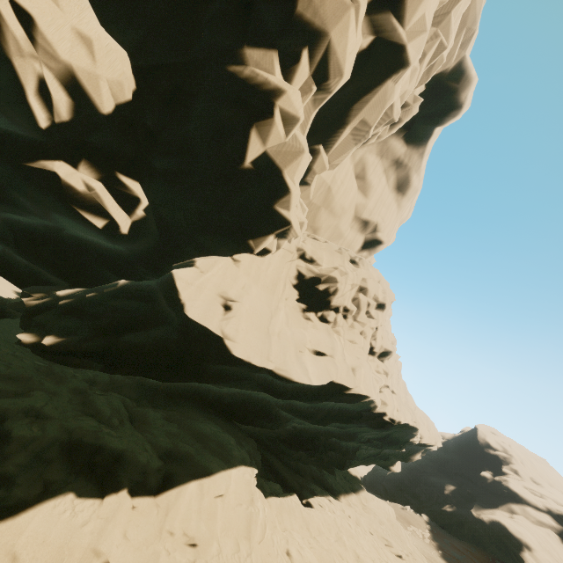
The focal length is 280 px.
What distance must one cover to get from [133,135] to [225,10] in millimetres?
5067

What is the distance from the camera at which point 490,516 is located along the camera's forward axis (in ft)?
136

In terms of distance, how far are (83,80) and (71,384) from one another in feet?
37.5

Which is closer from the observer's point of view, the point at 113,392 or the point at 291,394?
the point at 291,394

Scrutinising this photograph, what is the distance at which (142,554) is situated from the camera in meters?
7.34

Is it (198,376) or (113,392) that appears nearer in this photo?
(198,376)

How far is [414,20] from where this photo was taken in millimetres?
12594

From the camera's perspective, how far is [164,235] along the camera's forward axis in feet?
42.2

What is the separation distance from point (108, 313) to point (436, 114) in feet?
90.1

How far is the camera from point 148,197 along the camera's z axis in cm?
1053

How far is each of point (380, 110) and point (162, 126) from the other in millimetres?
11851

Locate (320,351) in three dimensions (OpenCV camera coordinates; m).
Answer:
(1.52, 2.72, 10.95)

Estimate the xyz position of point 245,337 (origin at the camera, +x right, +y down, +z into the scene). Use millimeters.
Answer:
(-1041, 1632, 8227)

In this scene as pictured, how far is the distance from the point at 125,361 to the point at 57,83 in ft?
25.5

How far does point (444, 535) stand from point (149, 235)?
194 ft

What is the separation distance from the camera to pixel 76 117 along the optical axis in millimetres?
8562

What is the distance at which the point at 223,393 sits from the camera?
17828 millimetres

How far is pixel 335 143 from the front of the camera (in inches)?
640

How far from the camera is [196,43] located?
31.1 feet

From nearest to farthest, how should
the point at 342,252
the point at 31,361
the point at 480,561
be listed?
the point at 31,361 < the point at 342,252 < the point at 480,561

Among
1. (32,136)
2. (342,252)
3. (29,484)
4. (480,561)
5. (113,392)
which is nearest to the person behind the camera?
(29,484)

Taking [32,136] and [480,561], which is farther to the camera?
[480,561]

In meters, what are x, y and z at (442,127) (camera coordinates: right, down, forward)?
(14.04, -13.43, 24.62)
